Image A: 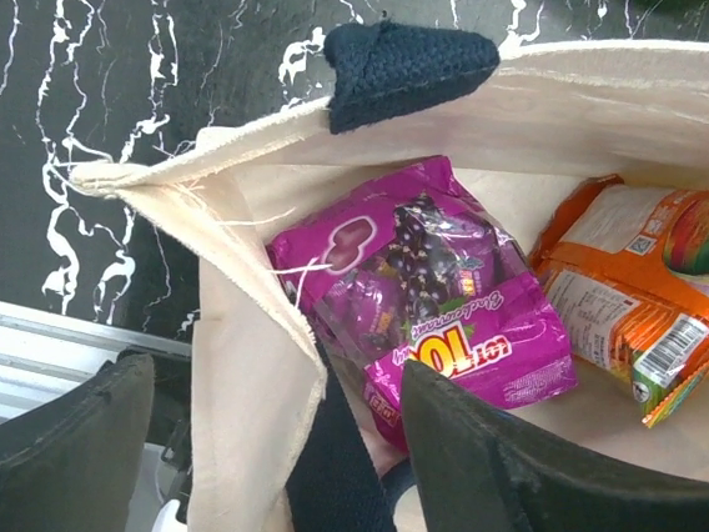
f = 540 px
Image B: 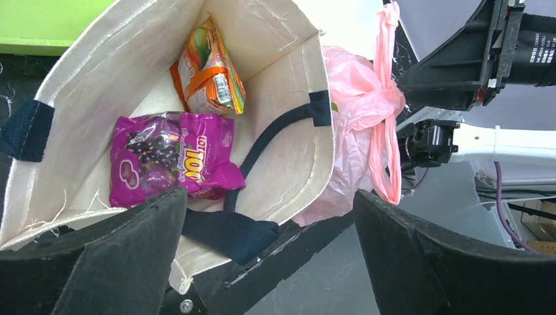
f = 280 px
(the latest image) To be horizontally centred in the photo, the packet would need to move right.
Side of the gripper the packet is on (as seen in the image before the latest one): right
